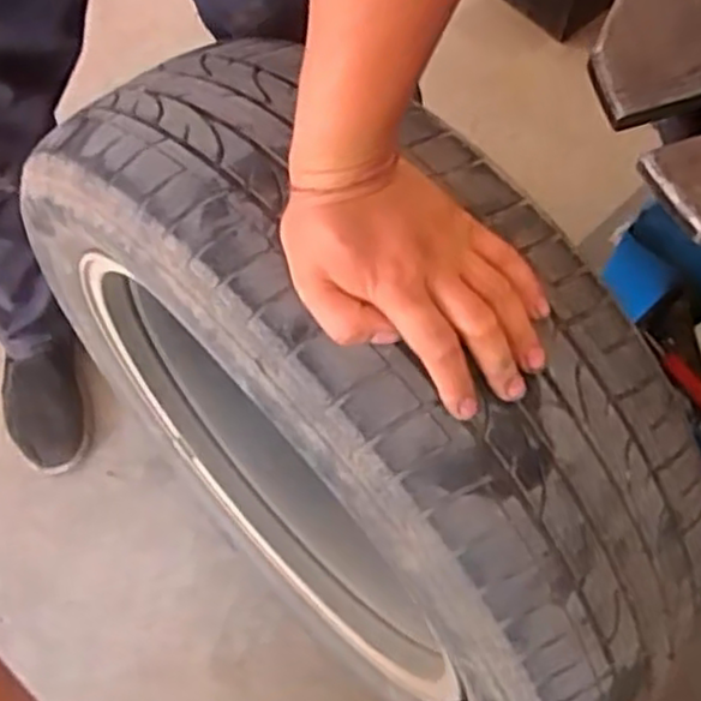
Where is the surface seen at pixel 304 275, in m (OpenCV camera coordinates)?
(-0.025, -0.041, 0.454)

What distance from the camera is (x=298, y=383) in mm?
467

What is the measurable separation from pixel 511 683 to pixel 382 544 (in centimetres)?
11.3

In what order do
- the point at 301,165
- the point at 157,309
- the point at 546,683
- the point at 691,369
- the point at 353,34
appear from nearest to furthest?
1. the point at 353,34
2. the point at 301,165
3. the point at 546,683
4. the point at 691,369
5. the point at 157,309

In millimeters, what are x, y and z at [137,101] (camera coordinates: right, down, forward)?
(-148, -173, 579)

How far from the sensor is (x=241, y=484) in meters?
0.951

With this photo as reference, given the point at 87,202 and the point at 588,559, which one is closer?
the point at 588,559

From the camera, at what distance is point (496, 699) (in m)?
0.525

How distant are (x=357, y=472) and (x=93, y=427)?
73.9cm

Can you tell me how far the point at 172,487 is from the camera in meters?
1.097

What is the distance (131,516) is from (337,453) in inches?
27.97

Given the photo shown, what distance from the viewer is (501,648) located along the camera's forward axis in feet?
1.606

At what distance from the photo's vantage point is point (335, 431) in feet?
1.517

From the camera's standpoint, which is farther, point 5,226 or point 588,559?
point 5,226

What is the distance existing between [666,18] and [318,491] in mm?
597

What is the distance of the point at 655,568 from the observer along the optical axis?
0.536 metres

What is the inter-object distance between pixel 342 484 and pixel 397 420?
0.049 meters

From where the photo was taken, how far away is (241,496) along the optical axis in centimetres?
95.5

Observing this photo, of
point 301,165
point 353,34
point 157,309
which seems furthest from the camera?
point 157,309

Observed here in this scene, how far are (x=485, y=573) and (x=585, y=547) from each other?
0.065 meters

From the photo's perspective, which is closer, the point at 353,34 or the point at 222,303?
the point at 353,34

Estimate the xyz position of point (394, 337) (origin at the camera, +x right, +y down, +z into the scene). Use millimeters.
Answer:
(23, -7, 452)

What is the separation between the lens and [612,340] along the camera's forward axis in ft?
1.657
